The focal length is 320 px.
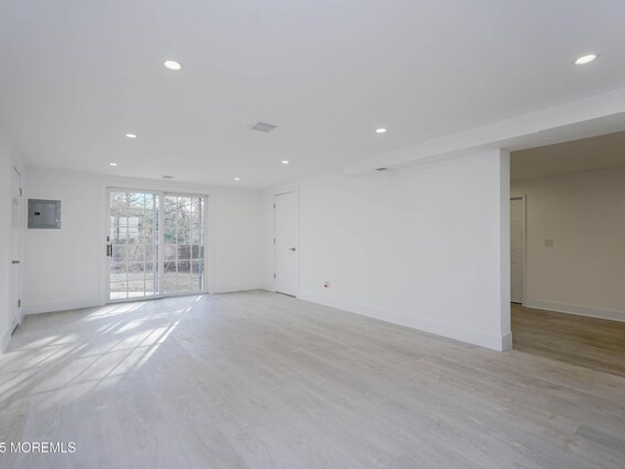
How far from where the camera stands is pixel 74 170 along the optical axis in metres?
5.54

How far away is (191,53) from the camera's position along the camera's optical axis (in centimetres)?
203

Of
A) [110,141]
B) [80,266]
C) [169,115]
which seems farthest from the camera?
[80,266]

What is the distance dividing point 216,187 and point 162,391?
5.13 meters

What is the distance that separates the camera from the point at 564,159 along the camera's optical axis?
14.8 ft

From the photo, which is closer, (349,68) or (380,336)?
(349,68)

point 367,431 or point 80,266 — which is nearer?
point 367,431

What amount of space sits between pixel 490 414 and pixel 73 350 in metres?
4.06

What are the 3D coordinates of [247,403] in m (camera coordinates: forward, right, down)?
(2.43, -0.48, 1.27)

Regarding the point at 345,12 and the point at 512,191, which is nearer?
the point at 345,12

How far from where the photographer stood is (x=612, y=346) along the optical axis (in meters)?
3.66

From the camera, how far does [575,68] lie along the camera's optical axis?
7.18ft

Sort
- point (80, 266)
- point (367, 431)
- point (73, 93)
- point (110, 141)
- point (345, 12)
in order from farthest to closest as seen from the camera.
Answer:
point (80, 266) > point (110, 141) > point (73, 93) > point (367, 431) > point (345, 12)

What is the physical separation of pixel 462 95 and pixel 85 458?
11.6 ft

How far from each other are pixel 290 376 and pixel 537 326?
373 cm

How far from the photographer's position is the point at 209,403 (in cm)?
243

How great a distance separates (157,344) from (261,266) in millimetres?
4104

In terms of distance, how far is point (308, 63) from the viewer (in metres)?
2.14

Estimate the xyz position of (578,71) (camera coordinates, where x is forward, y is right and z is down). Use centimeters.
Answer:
(223, 186, -114)

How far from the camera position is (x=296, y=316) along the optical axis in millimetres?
5039

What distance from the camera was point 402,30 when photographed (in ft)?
5.87

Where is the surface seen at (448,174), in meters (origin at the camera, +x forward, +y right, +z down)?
(3.99, 1.70, -0.75)

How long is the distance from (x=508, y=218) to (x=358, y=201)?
2218 millimetres
